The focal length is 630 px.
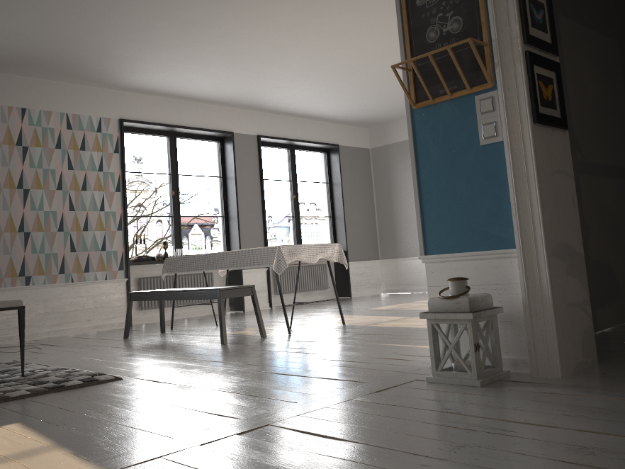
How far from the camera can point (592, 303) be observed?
433cm

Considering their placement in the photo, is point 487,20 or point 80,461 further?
point 487,20

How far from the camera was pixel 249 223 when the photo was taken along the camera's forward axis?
9.25 meters

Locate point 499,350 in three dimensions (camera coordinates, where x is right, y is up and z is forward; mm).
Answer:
(888, -546, 3046)

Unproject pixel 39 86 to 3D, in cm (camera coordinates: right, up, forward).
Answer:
(-320, 173, 717)

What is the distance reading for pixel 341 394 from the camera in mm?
2893

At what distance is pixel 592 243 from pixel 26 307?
225 inches

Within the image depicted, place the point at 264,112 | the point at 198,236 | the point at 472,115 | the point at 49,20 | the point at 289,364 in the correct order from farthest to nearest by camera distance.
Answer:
the point at 198,236, the point at 264,112, the point at 49,20, the point at 289,364, the point at 472,115

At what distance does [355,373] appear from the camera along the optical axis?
3.41 m

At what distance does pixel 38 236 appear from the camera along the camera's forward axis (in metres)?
7.04

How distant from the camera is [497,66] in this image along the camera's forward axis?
3047mm

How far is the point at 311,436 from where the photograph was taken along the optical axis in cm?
224

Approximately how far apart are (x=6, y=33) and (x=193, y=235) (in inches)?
1579

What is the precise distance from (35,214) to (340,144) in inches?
214

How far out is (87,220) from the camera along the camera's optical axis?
747 cm

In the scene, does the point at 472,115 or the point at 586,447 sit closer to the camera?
the point at 586,447

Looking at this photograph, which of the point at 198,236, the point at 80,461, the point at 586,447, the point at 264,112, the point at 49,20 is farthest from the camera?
the point at 198,236

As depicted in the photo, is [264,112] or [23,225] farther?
[264,112]

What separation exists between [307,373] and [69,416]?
49.2 inches

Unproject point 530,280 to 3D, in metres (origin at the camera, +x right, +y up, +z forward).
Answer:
(1.02, -0.21, 2.99)

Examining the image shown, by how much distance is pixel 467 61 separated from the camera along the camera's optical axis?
3.21 metres

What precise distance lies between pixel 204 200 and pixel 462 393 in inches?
1757

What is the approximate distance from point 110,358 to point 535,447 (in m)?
3.60
